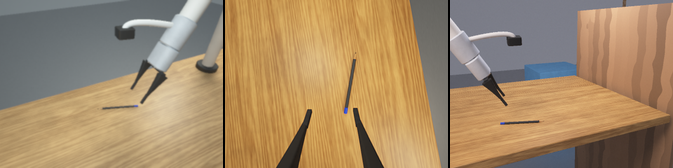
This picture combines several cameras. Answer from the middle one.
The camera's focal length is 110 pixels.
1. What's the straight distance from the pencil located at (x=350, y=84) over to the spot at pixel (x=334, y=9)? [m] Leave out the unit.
0.183
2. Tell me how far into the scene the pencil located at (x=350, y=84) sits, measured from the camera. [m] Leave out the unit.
0.241
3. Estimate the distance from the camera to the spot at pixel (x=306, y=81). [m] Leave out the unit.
0.262
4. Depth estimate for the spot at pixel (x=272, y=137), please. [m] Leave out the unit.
0.267
